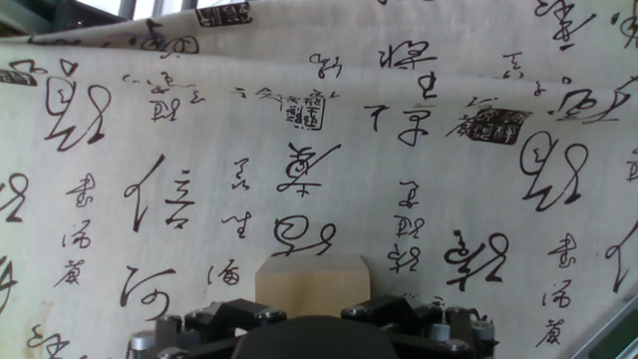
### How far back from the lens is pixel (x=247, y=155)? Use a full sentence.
In this image, the depth of pixel (x=247, y=155) is roughly 28.5 centimetres.

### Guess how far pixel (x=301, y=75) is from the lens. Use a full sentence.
Measured from the camera, pixel (x=301, y=75) is 24.8 centimetres away.

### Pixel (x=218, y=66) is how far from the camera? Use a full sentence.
From the viewpoint of this photo, pixel (x=218, y=66) is 24.7 centimetres away.

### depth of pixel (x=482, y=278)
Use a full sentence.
The scene depth at pixel (x=482, y=278) is 28.2 centimetres.

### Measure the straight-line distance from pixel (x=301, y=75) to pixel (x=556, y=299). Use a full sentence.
The real-world distance between pixel (x=301, y=75) and pixel (x=556, y=299) is approximately 20.9 centimetres.

